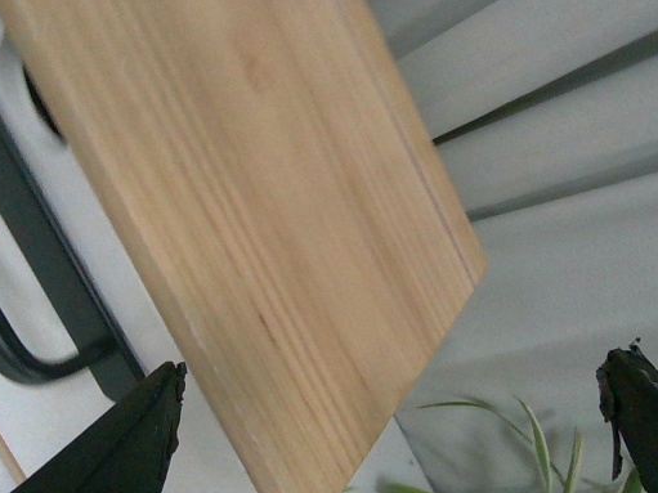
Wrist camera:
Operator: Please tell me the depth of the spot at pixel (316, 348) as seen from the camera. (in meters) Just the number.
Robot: 0.192
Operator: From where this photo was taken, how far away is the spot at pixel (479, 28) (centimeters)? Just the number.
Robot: 35.2
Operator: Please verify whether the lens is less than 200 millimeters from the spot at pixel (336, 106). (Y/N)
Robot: N
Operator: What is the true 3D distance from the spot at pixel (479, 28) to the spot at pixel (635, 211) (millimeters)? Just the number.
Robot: 167
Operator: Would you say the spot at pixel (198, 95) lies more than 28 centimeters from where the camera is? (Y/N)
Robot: N
